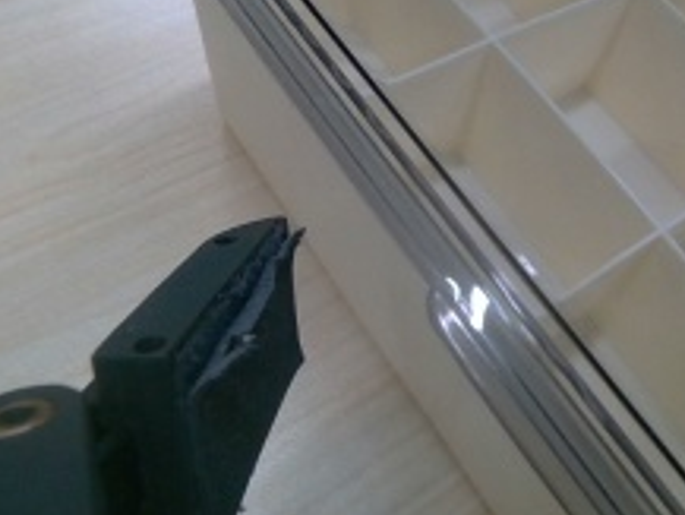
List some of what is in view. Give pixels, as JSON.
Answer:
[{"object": "clear lid", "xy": [677, 74]}]

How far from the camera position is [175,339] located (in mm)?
72

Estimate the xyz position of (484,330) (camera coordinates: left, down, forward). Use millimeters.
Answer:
(-20, 10, 96)

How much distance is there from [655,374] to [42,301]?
15.4 centimetres

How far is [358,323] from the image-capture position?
0.184 meters

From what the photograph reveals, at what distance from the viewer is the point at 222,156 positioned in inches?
8.06

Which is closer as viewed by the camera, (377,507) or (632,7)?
(377,507)

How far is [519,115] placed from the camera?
169 millimetres

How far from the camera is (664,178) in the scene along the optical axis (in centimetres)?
20.7

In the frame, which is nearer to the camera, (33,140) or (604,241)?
(604,241)

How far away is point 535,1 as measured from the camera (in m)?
0.221

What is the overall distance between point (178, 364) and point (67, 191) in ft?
0.464

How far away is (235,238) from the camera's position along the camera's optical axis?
9.7 cm

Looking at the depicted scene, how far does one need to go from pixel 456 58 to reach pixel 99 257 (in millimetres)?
104

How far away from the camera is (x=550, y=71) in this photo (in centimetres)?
19.9

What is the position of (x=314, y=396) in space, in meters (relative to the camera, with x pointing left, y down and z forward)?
(0.006, 0.034, 0.175)

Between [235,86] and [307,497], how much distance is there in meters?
0.101

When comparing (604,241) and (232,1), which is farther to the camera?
(604,241)
